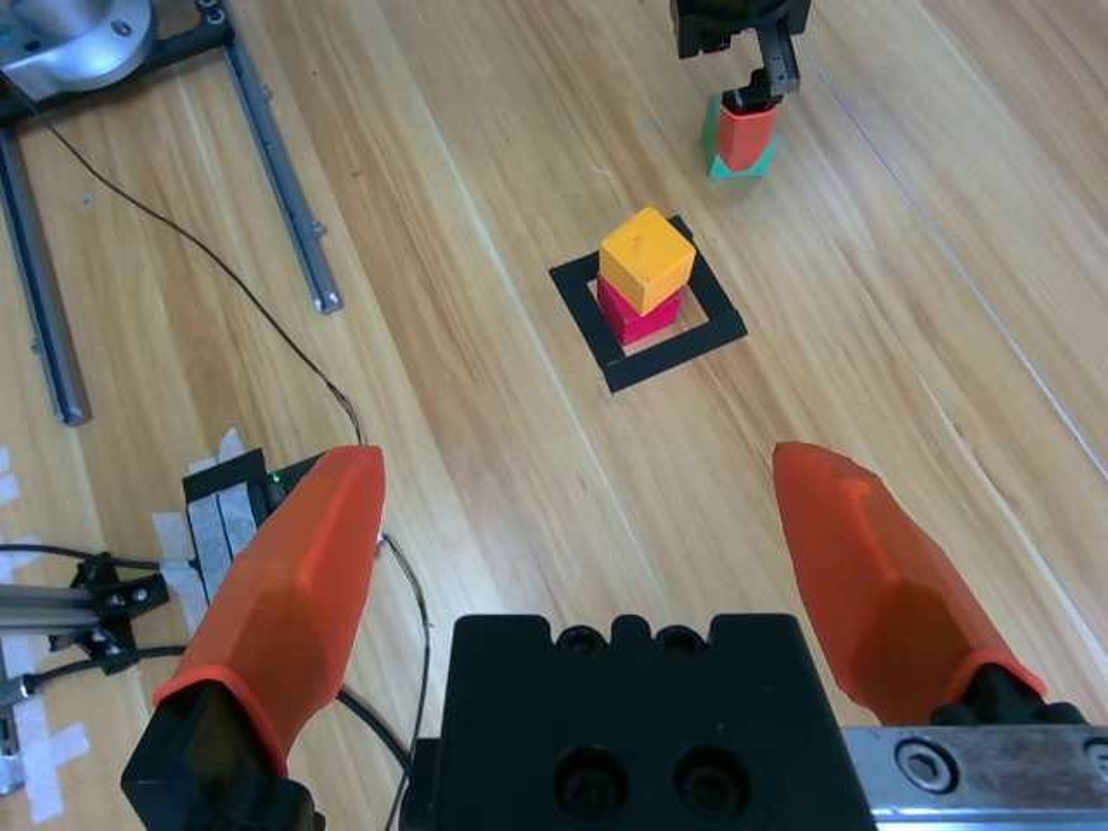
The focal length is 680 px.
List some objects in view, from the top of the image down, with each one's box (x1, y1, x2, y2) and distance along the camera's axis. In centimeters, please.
1. green block: [701, 93, 779, 180], 47.8 cm
2. yellow cube: [601, 208, 696, 315], 38.9 cm
3. black square frame: [549, 215, 748, 393], 46.0 cm
4. pink cube: [597, 275, 682, 346], 42.7 cm

